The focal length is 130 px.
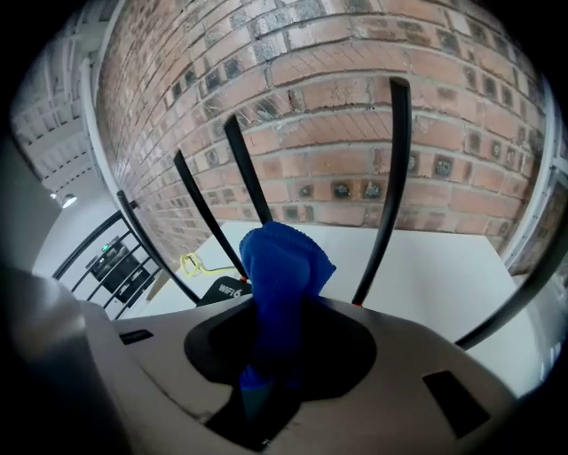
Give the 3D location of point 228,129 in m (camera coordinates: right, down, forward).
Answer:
(-0.038, -0.068, 0.076)

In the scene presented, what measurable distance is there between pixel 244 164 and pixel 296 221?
0.916ft

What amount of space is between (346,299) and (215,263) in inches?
11.39

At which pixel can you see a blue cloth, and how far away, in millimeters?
(280, 271), 93 millimeters

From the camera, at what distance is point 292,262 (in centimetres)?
9.6

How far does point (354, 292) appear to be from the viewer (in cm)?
18.6

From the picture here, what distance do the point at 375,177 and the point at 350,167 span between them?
0.055 m

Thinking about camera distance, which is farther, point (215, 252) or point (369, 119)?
point (215, 252)

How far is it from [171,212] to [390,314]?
38.56 inches

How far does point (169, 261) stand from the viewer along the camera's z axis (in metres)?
1.354

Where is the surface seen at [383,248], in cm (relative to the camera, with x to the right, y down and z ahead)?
(7.5, 1.5, 8.5)

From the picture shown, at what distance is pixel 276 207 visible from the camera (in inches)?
14.11

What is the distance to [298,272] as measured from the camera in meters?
0.095

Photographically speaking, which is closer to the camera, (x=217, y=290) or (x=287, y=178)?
(x=217, y=290)

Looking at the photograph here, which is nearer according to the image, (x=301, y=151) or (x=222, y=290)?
(x=222, y=290)

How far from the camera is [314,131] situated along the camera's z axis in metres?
0.217

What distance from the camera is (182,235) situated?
774mm

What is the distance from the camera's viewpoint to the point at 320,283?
0.340 feet
